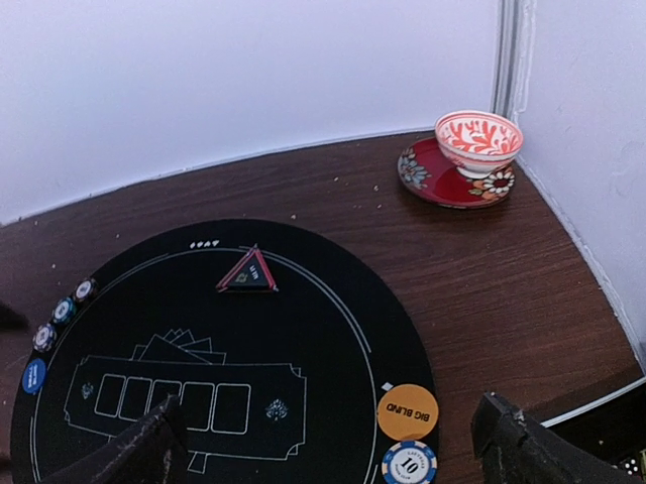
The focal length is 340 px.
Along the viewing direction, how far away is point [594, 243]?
Estimated at 0.356m.
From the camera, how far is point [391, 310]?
Looks like 0.313m.
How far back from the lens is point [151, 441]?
I'd estimate 0.071m.
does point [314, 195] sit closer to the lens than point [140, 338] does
No
